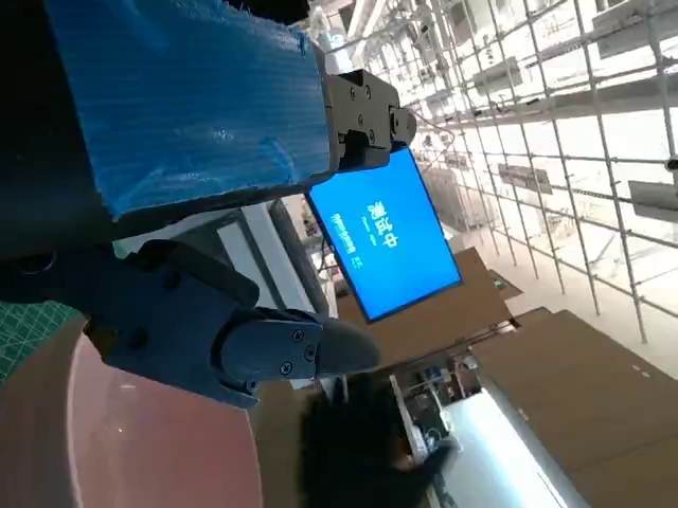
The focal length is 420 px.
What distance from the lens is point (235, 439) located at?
325 millimetres

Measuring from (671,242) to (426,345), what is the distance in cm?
180.6

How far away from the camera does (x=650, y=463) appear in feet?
6.887

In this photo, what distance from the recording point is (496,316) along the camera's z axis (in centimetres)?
332.2

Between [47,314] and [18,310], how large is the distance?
2.4cm

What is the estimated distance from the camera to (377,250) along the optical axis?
1280mm

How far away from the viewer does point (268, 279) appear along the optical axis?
41.56 inches

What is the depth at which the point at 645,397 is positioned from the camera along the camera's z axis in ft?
7.995

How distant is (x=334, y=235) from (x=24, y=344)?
998mm

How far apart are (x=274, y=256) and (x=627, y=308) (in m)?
3.407

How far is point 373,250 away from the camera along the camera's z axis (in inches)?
50.31

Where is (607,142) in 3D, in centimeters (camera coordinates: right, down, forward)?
(192.9, -81.9, 294.1)

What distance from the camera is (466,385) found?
3.321 meters

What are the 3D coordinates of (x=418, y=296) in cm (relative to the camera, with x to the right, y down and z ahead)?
(26.3, 13.0, 134.6)

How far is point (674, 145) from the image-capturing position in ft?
7.938

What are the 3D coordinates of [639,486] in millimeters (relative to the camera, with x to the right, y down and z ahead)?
(1475, 1124, 2015)

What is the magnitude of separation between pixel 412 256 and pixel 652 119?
7.477 ft
